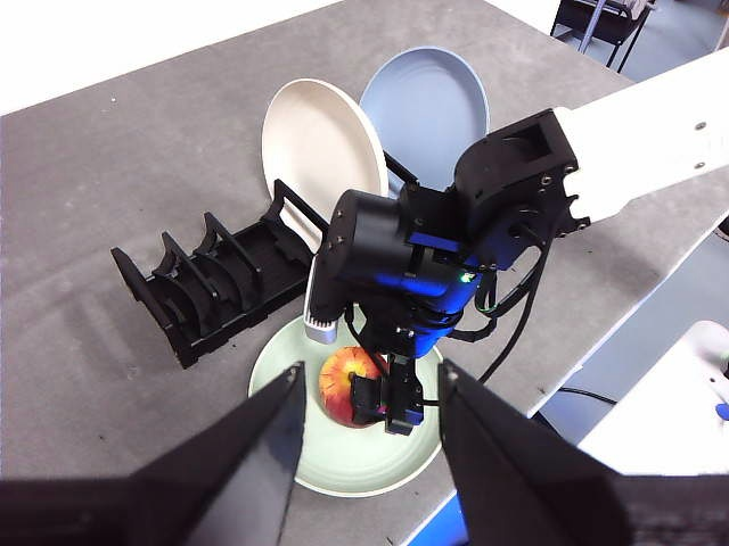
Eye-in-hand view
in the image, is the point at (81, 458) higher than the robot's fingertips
No.

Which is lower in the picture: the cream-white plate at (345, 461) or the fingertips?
In the picture, the cream-white plate at (345, 461) appears lower than the fingertips.

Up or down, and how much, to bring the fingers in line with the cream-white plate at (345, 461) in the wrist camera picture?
Go 265 millimeters down.

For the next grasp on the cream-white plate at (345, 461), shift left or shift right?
I'm going with left.

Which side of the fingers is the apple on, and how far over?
20 millimeters left.

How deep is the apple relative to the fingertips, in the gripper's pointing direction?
The apple is 291 millimeters ahead.

